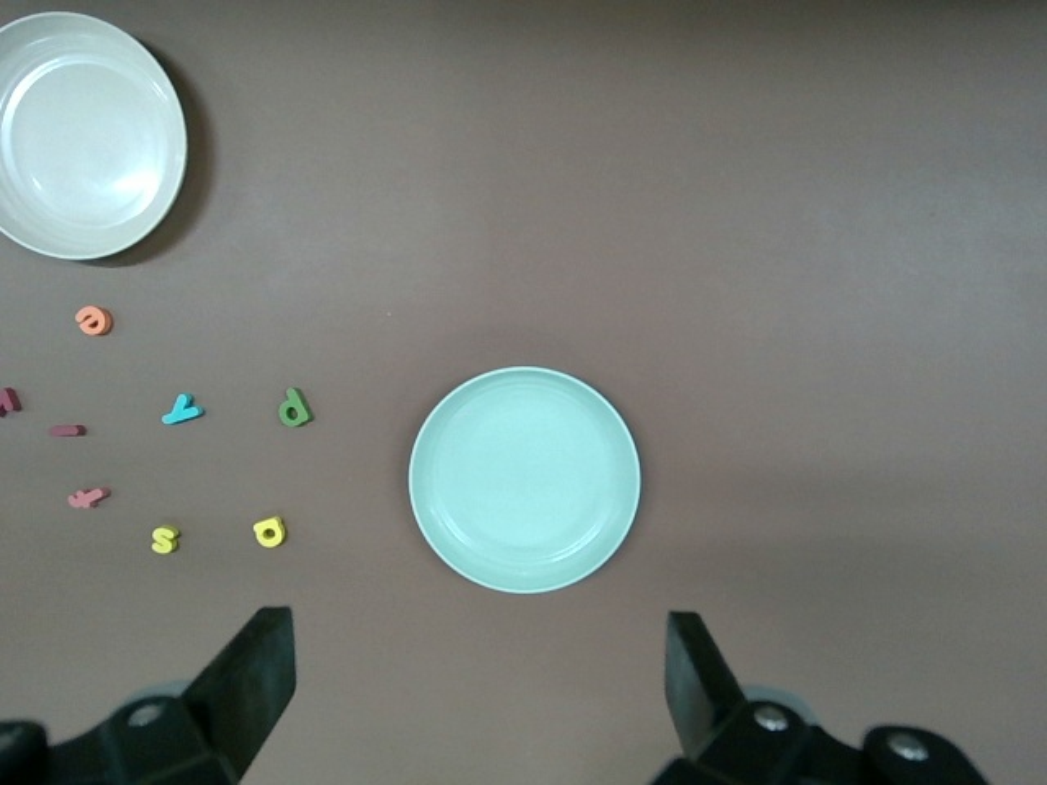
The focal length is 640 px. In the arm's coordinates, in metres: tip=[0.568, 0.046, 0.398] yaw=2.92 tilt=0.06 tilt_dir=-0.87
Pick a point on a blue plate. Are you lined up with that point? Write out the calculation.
Blue plate: at (525, 462)
Spot straight below the gripper: (532, 427)
Offset right in the image ≈ -0.006 m
Offset up in the image ≈ -0.032 m
Image right, in the arm's axes = (cos(yaw), sin(yaw)) = (cos(2.92), sin(2.92)) = (-0.976, 0.220)
Image up, in the arm's axes = (-sin(yaw), cos(yaw)) = (-0.220, -0.976)
Move = offset right * image right + offset up * image up = -0.006 * (-0.976, 0.220) + (-0.032) * (-0.220, -0.976) = (0.013, 0.030) m
Goal = tip + move = (0.568, 0.046) + (0.013, 0.030) = (0.581, 0.076) m
Distance to move = sqrt(0.013^2 + 0.030^2) = 0.033 m
Lined up (within 0.02 m)? 0.033 >= 0.02, so no
